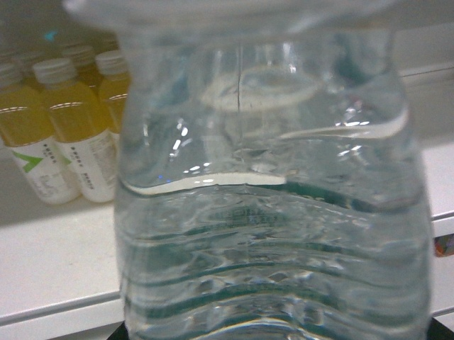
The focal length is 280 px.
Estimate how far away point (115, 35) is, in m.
0.32
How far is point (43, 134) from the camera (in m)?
0.34
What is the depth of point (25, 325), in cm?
26.9
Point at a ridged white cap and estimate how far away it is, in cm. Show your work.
Location: (52, 71)
Edges: (36, 76), (73, 65)
Size in pixels = sqrt((73 - 36)^2 + (76 - 65)^2) = 39 px
True size ≈ 4.1 cm
Depth = focal length * true size / size in pixels = 280 * 4.1 / 39 = 29.4 cm
